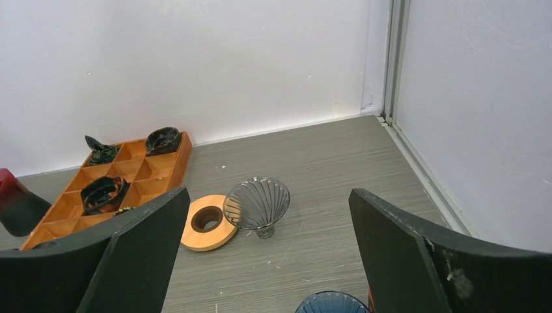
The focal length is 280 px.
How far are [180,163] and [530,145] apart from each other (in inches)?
24.55

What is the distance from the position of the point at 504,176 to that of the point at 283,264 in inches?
13.67

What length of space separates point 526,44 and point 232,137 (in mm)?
600

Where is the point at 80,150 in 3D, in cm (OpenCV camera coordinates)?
(-53.4, -2.7, 77.5)

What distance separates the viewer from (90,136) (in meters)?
0.703

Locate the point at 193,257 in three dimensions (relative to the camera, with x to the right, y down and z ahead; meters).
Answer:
(-0.137, 0.170, 0.489)

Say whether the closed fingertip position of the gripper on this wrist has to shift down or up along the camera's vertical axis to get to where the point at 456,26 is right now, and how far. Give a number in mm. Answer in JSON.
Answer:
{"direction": "up", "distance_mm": 229}

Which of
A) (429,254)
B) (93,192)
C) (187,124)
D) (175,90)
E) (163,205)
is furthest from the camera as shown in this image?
(187,124)

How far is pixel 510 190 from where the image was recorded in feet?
1.269

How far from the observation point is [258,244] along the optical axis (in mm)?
488

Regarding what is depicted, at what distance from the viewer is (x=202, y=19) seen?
1.953 feet

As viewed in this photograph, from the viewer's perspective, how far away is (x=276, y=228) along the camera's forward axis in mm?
507

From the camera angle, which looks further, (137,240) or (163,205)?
(163,205)

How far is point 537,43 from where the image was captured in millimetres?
315

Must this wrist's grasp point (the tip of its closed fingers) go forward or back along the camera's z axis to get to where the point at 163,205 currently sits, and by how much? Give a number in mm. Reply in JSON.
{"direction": "back", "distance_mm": 32}

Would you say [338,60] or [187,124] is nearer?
[338,60]

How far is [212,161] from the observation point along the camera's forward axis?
691 mm

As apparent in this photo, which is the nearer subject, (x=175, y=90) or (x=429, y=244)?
(x=429, y=244)

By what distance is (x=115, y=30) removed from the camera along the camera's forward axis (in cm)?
59.8

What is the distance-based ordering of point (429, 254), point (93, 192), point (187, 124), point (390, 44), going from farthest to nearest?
point (187, 124), point (390, 44), point (93, 192), point (429, 254)

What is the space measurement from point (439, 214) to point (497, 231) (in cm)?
7.8

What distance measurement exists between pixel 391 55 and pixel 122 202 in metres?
0.667

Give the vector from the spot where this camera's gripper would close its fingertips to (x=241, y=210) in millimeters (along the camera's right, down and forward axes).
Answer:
(-50, 70, 339)

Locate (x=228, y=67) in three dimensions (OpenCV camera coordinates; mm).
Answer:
(-103, -217, 660)

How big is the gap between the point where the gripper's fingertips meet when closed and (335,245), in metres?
0.350

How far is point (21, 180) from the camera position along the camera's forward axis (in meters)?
0.787

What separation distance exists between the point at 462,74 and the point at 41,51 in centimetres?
83.8
